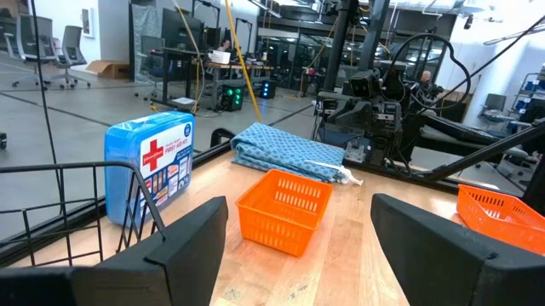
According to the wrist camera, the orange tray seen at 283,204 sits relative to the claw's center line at 0.20 m down.
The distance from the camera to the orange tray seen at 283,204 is 0.50 m.
